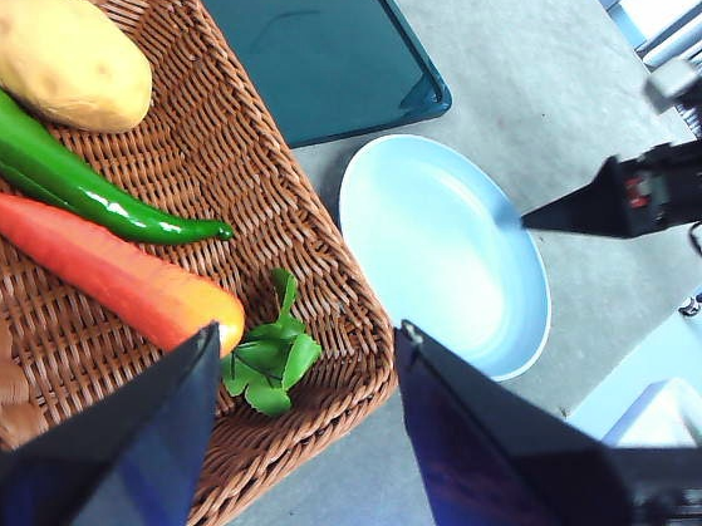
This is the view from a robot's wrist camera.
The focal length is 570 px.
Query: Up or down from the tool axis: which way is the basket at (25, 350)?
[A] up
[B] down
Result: B
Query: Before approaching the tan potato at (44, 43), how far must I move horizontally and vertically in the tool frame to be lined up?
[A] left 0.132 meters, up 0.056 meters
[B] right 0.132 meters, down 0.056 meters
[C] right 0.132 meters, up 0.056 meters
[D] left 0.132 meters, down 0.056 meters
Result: A
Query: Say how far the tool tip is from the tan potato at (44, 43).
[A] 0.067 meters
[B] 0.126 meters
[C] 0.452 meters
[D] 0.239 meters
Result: D
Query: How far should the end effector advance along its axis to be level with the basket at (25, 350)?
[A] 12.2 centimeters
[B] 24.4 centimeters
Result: A
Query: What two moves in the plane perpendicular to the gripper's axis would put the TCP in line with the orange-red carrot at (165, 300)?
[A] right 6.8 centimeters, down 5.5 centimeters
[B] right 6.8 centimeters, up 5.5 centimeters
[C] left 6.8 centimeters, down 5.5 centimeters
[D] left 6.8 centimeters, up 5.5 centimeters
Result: C
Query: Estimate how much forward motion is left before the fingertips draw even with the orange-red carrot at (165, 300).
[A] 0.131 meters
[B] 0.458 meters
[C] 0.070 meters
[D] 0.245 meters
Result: A
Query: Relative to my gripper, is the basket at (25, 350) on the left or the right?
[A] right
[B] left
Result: B
